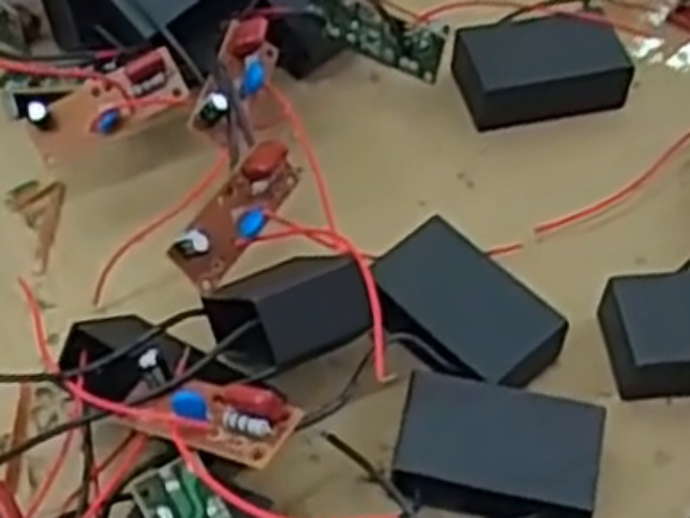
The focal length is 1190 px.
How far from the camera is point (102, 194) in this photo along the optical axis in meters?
0.348

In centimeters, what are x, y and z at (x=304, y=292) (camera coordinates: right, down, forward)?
(-0.9, 0.8, 27.1)

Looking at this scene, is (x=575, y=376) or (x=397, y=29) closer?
(x=575, y=376)

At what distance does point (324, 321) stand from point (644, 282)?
0.330 ft

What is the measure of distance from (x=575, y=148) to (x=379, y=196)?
0.064 meters

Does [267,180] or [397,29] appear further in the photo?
[397,29]

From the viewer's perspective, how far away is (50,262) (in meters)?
0.329

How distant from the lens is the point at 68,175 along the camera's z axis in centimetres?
34.8

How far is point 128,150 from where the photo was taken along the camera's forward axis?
361 millimetres

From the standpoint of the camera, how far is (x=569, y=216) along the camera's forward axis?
0.350 meters

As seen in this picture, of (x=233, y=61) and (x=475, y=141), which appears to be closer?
(x=233, y=61)

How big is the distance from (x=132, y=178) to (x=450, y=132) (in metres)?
0.097

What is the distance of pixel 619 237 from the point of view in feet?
1.133

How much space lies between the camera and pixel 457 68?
1.232 ft

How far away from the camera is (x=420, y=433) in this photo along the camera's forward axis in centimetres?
28.3

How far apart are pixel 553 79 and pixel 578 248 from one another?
0.054 metres

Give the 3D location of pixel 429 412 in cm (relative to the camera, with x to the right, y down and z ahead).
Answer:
(2.0, 3.7, 28.6)

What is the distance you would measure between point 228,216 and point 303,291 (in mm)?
45

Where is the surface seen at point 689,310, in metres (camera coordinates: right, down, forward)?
(0.091, 0.014, 0.320)

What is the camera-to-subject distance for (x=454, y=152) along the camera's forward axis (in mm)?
364
